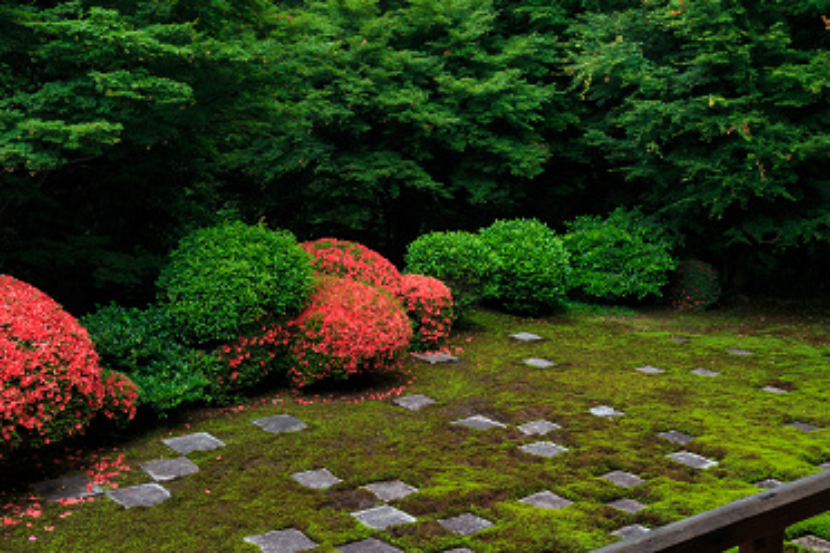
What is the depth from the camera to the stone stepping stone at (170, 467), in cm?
508.2
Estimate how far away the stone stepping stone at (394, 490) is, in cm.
477.3
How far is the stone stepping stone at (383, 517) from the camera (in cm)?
441.4
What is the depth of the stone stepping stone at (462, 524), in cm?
434.0
